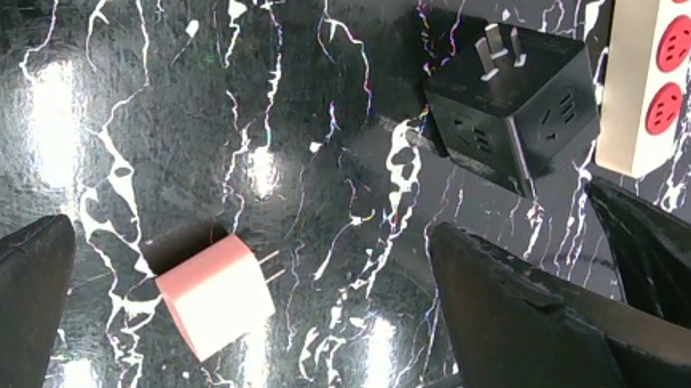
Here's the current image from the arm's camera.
If a robot that mixes up left and right were told to grab the one on the right in this view, which of the black socket cube at pixel (511, 101) or the small pink-and-white block at pixel (217, 297) would it grab?
The small pink-and-white block.
If a waterline drawn on the image rose steadily from its bottom edge, which of the black socket cube at pixel (511, 101) or the small pink-and-white block at pixel (217, 297) would it reach last?
The black socket cube.
To slide the black socket cube at pixel (511, 101) away from the small pink-and-white block at pixel (217, 297), which way should I push it, left or right, from the camera's view?
Right.
